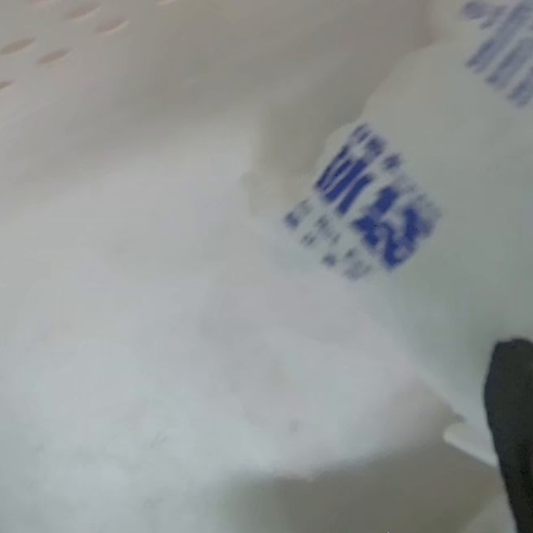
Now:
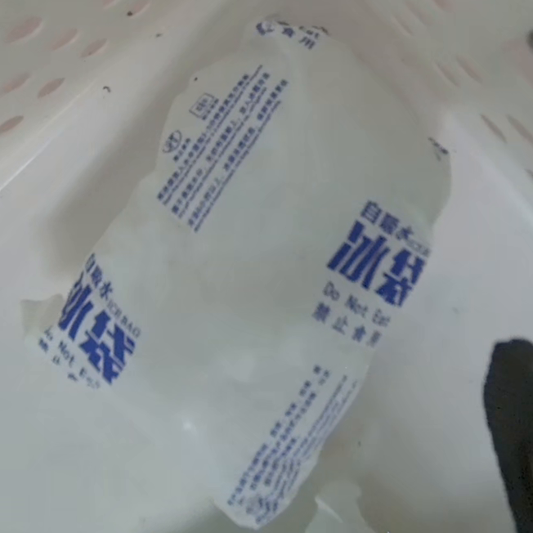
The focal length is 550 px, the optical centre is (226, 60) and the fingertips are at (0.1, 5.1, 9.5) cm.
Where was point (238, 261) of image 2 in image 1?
out of view
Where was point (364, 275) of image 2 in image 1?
out of view
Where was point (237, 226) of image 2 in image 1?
out of view
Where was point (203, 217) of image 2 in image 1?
out of view
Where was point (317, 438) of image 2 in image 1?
out of view
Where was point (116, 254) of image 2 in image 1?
[404, 125]
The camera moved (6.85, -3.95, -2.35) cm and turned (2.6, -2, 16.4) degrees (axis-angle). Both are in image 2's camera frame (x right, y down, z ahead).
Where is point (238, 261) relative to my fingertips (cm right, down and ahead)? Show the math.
In image 1: out of view, so can't triangulate
Estimated depth ≈ 11.7 cm
Right of the camera ≈ 0.3 cm
Down from the camera ≈ 4.0 cm
From the fingertips = (right, down, depth) − fingertips = (0.3, 4.0, 11.7) − (0.1, 5.1, 9.5) = (0.2, -1.1, 2.2) cm
If I closed now, would that point be between the fingertips? no
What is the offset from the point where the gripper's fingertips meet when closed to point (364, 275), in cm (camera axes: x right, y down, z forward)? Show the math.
In image 1: out of view, so can't triangulate
Estimated depth ≈ 11.4 cm
Right of the camera ≈ 2.9 cm
Down from the camera ≈ 4.2 cm
From the fingertips = (right, down, depth) − fingertips = (2.9, 4.2, 11.4) − (0.1, 5.1, 9.5) = (2.8, -0.9, 1.9) cm
If I closed now, would that point be between the fingertips? no
